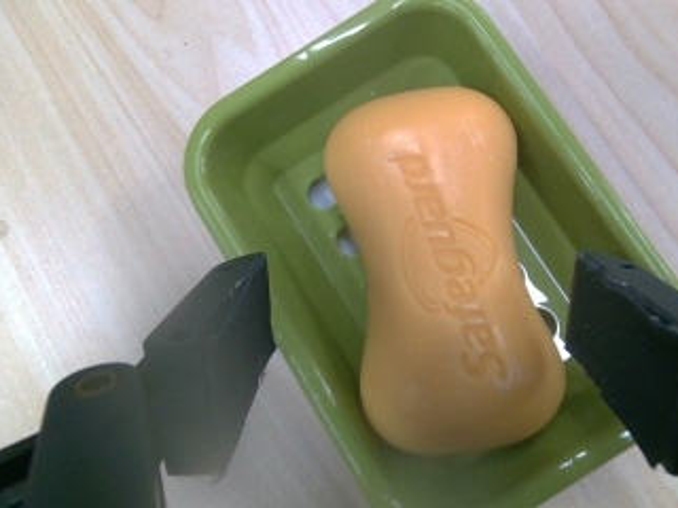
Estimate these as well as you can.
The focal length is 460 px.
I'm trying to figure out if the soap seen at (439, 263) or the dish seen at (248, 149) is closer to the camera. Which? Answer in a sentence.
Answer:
Looking at the soap seen at (439, 263) and the dish seen at (248, 149), what sits nearer the lens is the soap.
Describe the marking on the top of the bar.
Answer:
It has the word "safeguard" pressed into its surface, with a curved outline around the middle letters.
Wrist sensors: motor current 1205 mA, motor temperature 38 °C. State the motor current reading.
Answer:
1205 mA
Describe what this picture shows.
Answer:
An orange bar of soap rests in a green dish on a light wood-grain surface, with dark gripper fingers on either side.
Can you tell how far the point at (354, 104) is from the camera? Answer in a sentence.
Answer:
The distance between the lens and the point at (354, 104) is 14.3 cm.
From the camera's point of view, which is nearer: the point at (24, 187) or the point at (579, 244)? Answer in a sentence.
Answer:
Comparing how far the point at (24, 187) and the point at (579, 244) are from the camera, the nearer is the point at (579, 244).
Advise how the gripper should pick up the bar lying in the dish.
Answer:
Grip it gently across its narrow middle, since soap can be slippery and mark easily.
